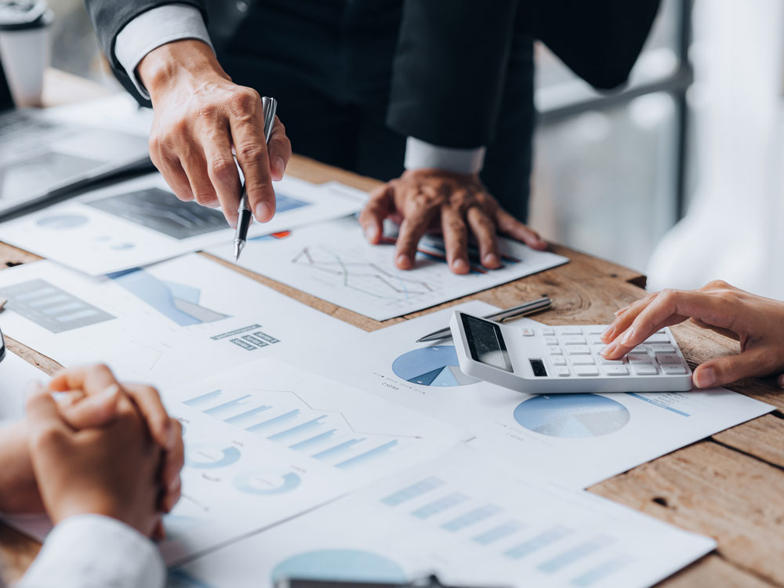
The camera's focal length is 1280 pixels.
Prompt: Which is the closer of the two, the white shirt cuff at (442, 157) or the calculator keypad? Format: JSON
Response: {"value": "calculator keypad"}

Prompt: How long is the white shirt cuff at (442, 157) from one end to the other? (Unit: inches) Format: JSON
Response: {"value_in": 2.8}

